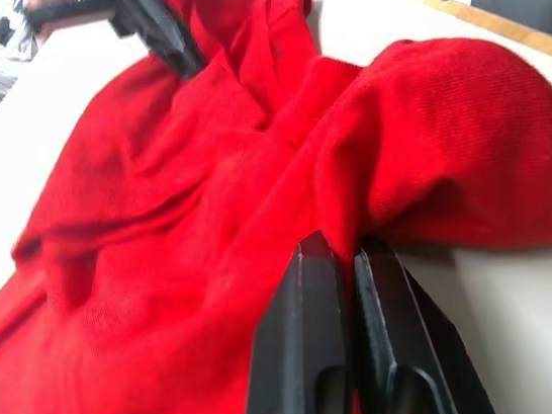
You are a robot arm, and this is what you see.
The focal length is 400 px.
How far back from the lens is the spot at (551, 249), in cm? Use a full sentence.
The spot at (551, 249) appears at a camera distance of 8.5 cm.
Let me know the depth of the spot at (294, 53). (Unit: cm) Use a full sentence.
Along the camera's viewing axis, the spot at (294, 53) is 18.3 cm out.
Using depth, how far is the spot at (551, 249) from the spot at (470, 59), in cm? Use a full sentence.
Between the spot at (551, 249) and the spot at (470, 59), the distance is 4.7 cm.
What's the distance from my viewpoint to the spot at (530, 94), in cm? Use a full sentence.
By my estimate, the spot at (530, 94) is 6.9 cm from the camera.
how far is the spot at (294, 53) from the spot at (530, 94) in real life
(Unit: cm) Use a full sentence.
The straight-line distance between the spot at (530, 94) and the spot at (294, 53) is 13.0 cm.
